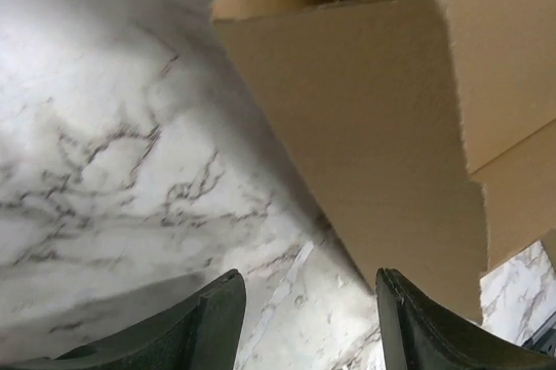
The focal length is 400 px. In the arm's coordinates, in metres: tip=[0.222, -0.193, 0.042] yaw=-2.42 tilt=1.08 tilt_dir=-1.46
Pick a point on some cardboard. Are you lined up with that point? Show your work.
Cardboard: at (352, 83)
Spot straight below the gripper: (254, 267)
Gap right in the image ≈ -0.024 m (measured parallel to the ground, though from here the point appears right of the landing spot)
Gap up in the image ≈ 0.057 m
Image right, in the arm's axes = (cos(yaw), sin(yaw)) = (cos(-2.42), sin(-2.42)) = (-0.751, -0.661)
Image up, in the arm's axes = (-sin(yaw), cos(yaw)) = (0.661, -0.751)
Move = gap right × image right + gap up × image up = -0.024 × (-0.751, -0.661) + 0.057 × (0.661, -0.751) = (0.056, -0.027) m
Goal = tip + move = (0.222, -0.193) + (0.056, -0.027) = (0.278, -0.220) m
Distance to move = √(0.056² + (-0.027)²) = 0.062 m
Lined up (within 0.02 m)? 0.062 ≥ 0.02, so no
